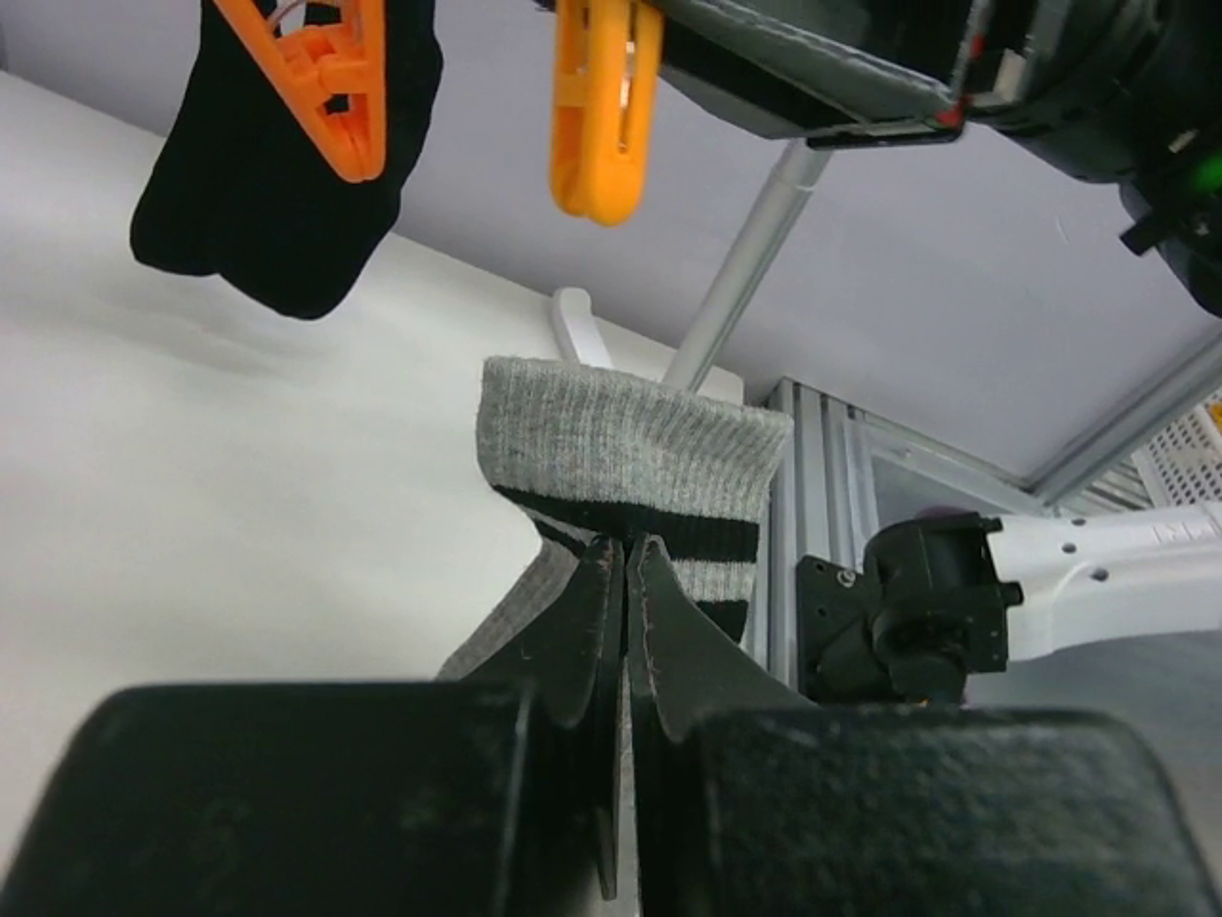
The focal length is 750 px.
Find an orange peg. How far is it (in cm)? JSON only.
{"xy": [608, 39], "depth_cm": 14.0}
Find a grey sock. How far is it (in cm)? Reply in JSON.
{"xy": [600, 449], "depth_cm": 14.1}
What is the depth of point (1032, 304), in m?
0.62
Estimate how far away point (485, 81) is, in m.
0.56
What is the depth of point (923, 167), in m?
0.56
